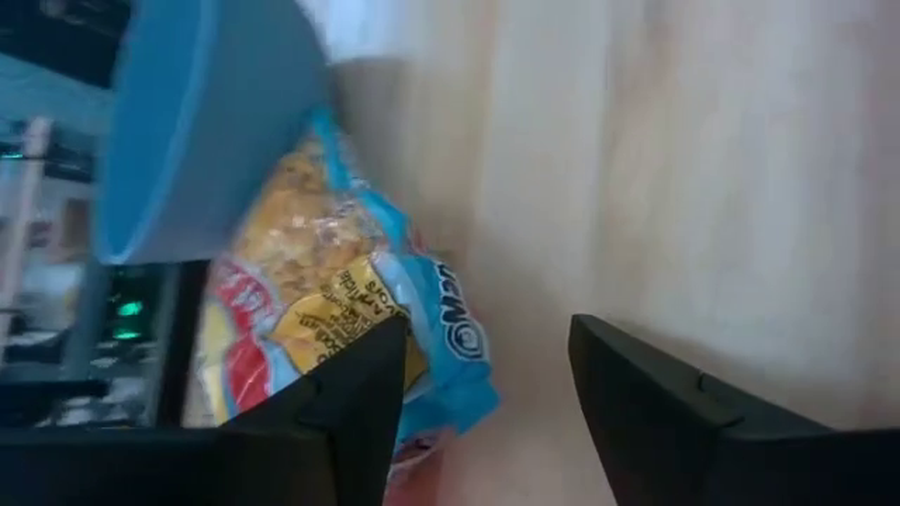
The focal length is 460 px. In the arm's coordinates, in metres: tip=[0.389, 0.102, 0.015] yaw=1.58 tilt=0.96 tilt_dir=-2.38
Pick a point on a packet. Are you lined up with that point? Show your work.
Packet: pixel (326, 267)
Where the gripper would land if lowered vertically: (495, 336)
Error right in the image ~ -0.032 m
Error up in the image ~ 0.017 m
Image right, in the arm's axes = (cos(yaw), sin(yaw)) = (cos(1.58), sin(1.58)) = (-0.009, 1.000)
Image up, in the arm's axes = (-sin(yaw), cos(yaw)) = (-1.000, -0.009)
Move = error right * image right + error up * image up = -0.032 * (-0.009, 1.000) + 0.017 * (-1.000, -0.009) = (-0.017, -0.032) m
Goal = tip + move = (0.389, 0.102) + (-0.017, -0.032) = (0.372, 0.070) m
Distance to move = sqrt((-0.017)**2 + (-0.032)**2) = 0.036 m
Lined up (within 0.02 m)? 0.036 >= 0.02, so no
